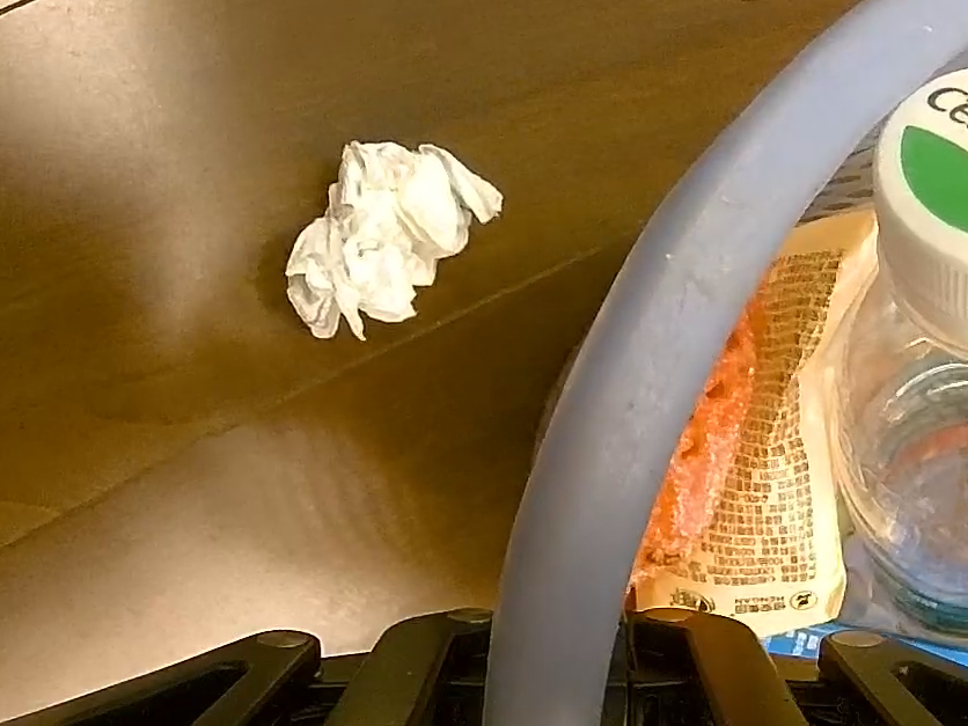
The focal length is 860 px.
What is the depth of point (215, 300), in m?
0.226
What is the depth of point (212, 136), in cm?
22.1
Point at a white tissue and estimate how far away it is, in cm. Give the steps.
Location: (400, 207)
Opposite edges: (302, 320), (446, 151)
Size in the image = √((446 - 302)² + (320 - 151)²) = 222 px
True size ≈ 6.3 cm
Depth = focal length · true size / size in the image = 860 · 6.3 / 222 = 24.4 cm
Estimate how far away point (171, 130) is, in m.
0.214
